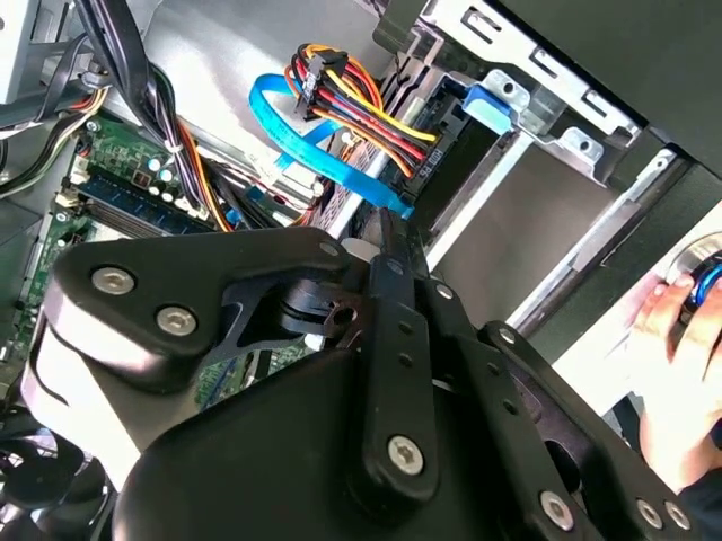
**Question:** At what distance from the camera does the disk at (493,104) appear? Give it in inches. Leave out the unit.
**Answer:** 5.8

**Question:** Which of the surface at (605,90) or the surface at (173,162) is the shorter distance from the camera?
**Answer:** surface at (605,90)

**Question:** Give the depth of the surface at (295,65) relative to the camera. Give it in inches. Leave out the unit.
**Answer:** 6.3

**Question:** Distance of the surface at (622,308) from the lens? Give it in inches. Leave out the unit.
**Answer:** 15.3

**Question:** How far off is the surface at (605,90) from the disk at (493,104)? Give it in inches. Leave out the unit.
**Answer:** 1.3

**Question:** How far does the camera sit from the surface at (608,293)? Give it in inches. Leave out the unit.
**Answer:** 6.6

